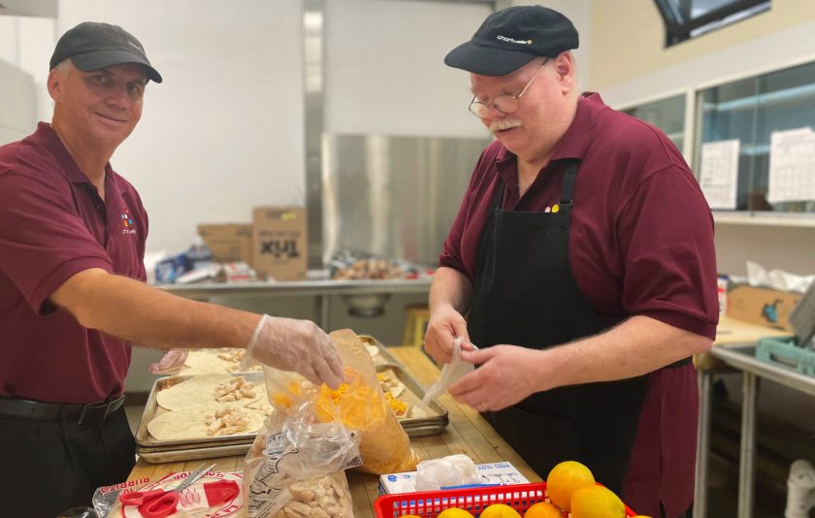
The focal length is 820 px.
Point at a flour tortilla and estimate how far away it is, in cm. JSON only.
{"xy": [196, 423], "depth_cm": 164.1}
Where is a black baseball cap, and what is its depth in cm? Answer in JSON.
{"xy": [514, 41], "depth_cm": 157.5}
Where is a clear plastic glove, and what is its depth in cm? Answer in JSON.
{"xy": [295, 349], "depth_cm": 136.1}
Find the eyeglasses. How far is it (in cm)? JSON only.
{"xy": [502, 100], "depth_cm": 162.9}
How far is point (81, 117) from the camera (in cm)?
157.7
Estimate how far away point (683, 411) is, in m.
1.624
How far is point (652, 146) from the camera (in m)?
1.550
